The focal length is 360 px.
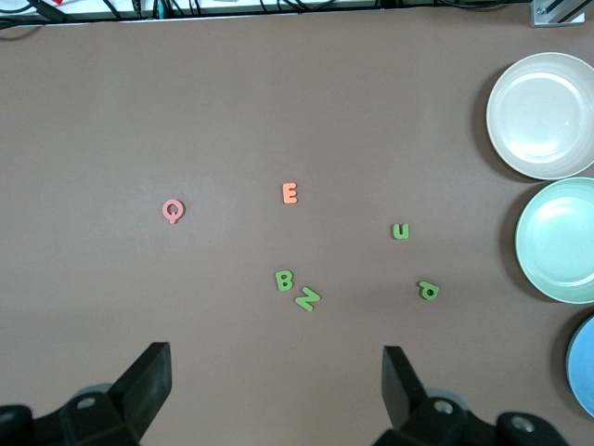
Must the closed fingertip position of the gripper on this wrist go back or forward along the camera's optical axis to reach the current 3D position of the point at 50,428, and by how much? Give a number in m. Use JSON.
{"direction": "back", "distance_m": 0.064}

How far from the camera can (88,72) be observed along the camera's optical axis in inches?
22.74

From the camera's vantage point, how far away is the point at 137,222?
1.903ft

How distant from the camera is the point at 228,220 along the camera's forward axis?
58.1cm

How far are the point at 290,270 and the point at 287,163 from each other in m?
0.17

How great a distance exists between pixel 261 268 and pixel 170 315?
167 mm

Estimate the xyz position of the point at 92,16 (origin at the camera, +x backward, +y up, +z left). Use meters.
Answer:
(-0.577, 0.341, 0.336)

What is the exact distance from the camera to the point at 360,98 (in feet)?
1.91

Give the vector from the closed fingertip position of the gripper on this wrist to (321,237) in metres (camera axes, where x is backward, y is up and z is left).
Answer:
(-0.418, 0.046, -0.045)

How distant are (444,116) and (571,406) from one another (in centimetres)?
51.7

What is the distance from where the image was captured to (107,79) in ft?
1.90

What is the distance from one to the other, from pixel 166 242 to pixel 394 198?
1.235ft

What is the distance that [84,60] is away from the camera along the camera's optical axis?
578 millimetres

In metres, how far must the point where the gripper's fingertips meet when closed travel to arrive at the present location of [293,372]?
0.45

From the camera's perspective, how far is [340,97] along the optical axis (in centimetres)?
58.1

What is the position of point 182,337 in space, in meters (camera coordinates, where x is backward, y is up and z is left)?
(-0.582, -0.180, 0.191)

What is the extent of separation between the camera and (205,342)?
583 millimetres

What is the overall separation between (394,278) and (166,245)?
37.4 cm

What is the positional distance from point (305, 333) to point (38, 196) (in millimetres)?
487

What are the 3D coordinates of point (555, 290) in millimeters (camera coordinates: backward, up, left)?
(-566, -101, -406)

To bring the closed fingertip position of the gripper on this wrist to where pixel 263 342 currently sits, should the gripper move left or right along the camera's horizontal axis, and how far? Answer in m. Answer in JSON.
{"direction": "left", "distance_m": 0.049}

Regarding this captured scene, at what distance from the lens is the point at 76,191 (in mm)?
579
